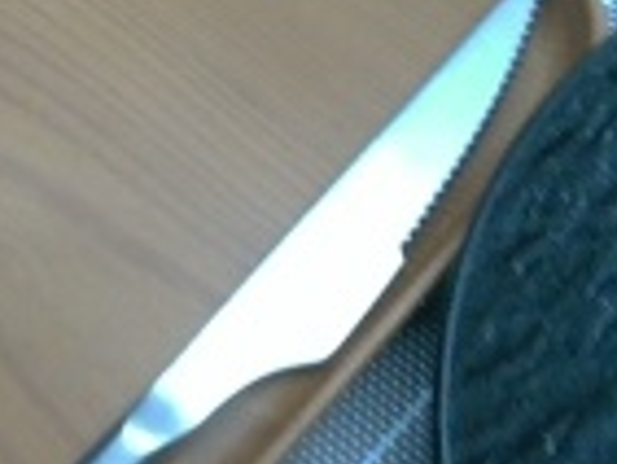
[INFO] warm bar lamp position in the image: Warm bar lamp not found
[INFO] the steel knife located at (269,343) depth estimate: 17.6 cm
